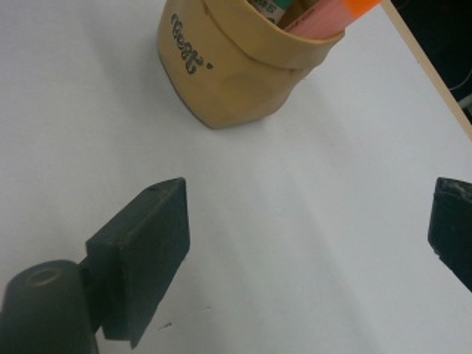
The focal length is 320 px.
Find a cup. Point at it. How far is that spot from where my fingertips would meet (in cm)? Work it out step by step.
Where the fingertips would meet: at (305, 200), depth ≈ 11.2 cm
Cup: at (226, 62), depth ≈ 14.4 cm
Ahead = object depth − fingertip depth = 14.4 − 11.2 = 3.2 cm
Right of the fingertips ≈ -3.3 cm
Down from the fingertips ≈ -6.0 cm
Total distance = √(ahead² + right² + down²) = √(3.2² + (-3.3)² + (-6.0)²) = 7.6 cm
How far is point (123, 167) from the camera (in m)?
0.150
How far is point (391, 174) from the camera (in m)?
0.256
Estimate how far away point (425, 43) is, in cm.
152.4
